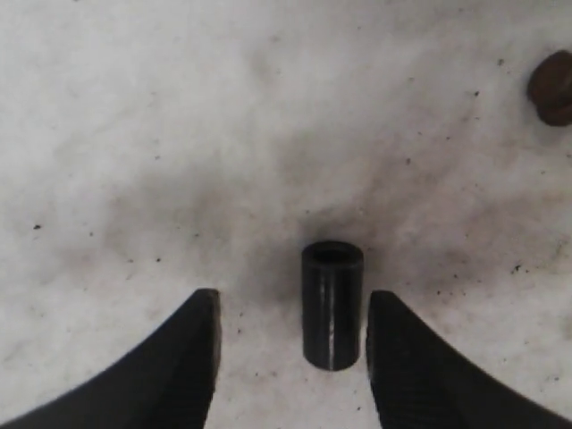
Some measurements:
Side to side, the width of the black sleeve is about 1.6 cm.
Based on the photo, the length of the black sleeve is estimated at 3.7 cm.
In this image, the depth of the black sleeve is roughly 12.1 cm.
